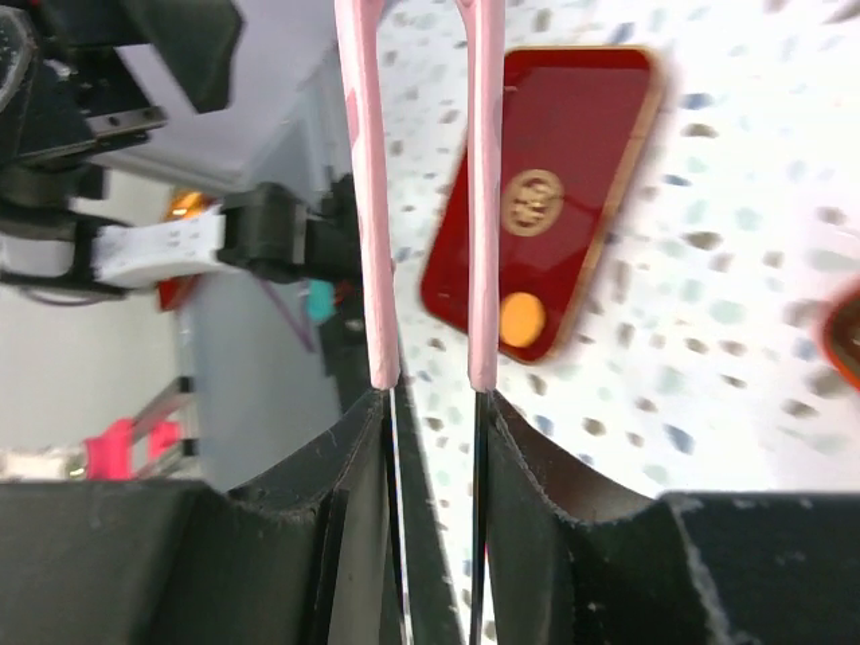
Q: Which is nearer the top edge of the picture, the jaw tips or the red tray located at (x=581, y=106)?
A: the red tray located at (x=581, y=106)
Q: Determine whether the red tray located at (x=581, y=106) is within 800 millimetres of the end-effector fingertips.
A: yes
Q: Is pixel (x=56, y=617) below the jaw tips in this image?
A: yes
